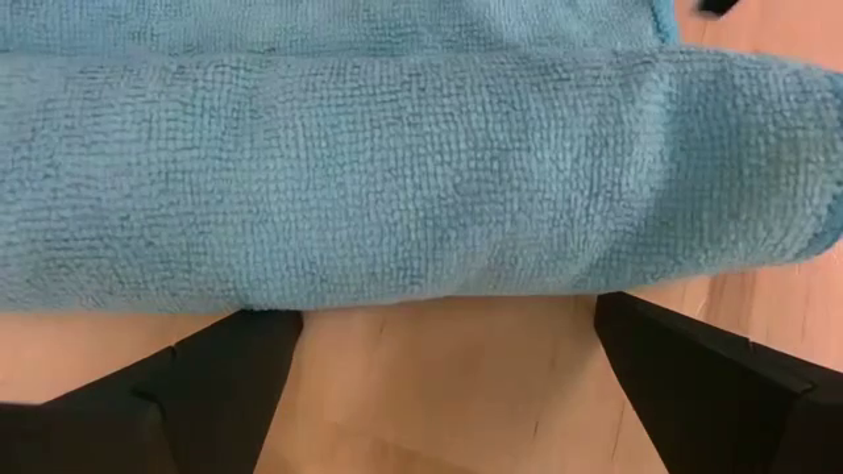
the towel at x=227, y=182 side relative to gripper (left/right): left
